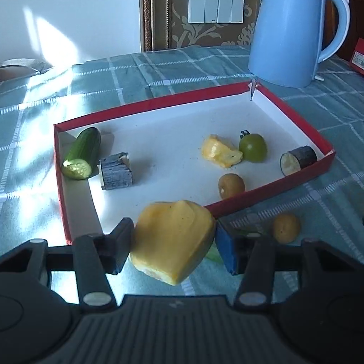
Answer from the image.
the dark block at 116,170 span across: 0.03 m
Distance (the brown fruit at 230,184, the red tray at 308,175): 0.10 m
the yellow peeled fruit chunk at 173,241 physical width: 0.04 m
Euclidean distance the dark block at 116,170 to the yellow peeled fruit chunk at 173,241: 0.14 m
